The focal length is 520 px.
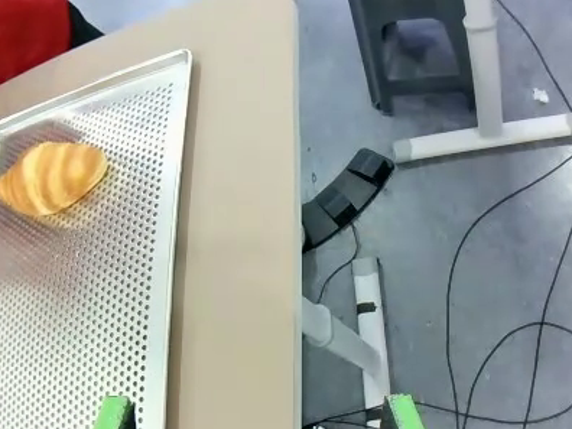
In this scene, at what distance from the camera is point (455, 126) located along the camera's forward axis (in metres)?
1.353

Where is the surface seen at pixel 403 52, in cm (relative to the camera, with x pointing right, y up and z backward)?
(32.5, 44.8, -137.9)

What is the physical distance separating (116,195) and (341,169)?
3.332ft

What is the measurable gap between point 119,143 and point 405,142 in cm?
97.8

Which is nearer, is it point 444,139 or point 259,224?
point 259,224

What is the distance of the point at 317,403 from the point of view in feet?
3.952

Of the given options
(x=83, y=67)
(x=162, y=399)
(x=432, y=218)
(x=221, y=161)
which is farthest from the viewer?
(x=432, y=218)

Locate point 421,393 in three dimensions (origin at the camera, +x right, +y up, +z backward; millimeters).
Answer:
(314, -405, -1128)

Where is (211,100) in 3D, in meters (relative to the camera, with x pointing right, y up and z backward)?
(-0.067, 0.104, -0.466)

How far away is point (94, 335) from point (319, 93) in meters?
1.257

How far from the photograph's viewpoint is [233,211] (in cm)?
41.1

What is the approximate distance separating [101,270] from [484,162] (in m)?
1.091

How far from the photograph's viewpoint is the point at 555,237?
1.145 m

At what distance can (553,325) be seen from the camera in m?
1.073

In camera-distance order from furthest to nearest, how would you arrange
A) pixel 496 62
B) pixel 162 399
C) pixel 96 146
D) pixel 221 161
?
pixel 496 62 → pixel 96 146 → pixel 221 161 → pixel 162 399

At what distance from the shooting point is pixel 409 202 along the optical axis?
51.75 inches

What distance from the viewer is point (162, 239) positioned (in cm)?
42.2

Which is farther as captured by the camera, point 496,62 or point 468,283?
point 468,283

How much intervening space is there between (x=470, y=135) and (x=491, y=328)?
1.599 feet

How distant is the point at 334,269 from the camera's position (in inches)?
52.08

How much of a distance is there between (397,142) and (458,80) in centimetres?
23.1

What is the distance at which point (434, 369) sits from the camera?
1139 millimetres
